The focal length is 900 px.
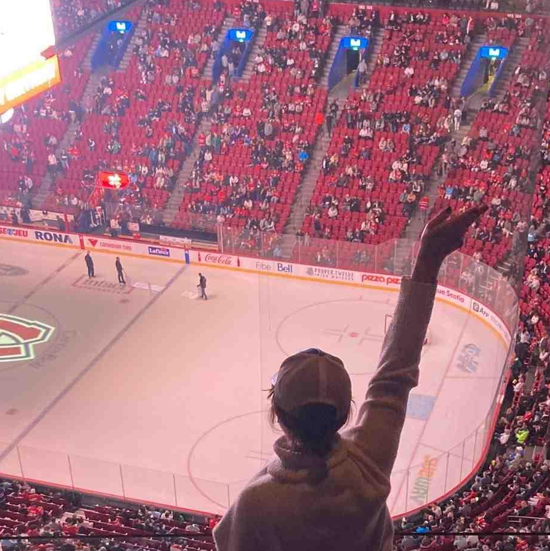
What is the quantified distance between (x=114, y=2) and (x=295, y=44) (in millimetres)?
6636

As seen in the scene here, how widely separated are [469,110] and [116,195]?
11.8 m

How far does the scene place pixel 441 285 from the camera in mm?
19308

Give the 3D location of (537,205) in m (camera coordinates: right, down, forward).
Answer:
(6.47, -1.71, 22.15)

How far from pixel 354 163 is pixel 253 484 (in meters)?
22.7

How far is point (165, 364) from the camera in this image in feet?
64.9

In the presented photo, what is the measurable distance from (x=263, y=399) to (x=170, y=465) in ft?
8.04

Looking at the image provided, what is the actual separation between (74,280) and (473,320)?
432 inches

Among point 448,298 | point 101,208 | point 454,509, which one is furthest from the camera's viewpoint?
point 101,208

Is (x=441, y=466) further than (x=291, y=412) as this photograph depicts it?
Yes

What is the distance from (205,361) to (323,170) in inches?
296

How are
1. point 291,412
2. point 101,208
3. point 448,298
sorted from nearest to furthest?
point 291,412
point 448,298
point 101,208

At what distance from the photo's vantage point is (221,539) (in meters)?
2.10

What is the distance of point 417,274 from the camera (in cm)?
237

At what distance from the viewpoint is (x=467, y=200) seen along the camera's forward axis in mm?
17190

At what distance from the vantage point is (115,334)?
21.2 metres

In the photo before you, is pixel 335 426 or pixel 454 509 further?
pixel 454 509

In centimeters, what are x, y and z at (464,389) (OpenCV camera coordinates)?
(369, 222, 1729)

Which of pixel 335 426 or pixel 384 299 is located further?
pixel 384 299

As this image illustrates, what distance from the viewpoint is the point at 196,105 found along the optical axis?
2851cm

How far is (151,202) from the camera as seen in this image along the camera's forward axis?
26.8 meters

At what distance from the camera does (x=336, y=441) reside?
2.08 meters

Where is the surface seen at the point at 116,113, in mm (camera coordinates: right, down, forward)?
(-5094, -5195, 29474)
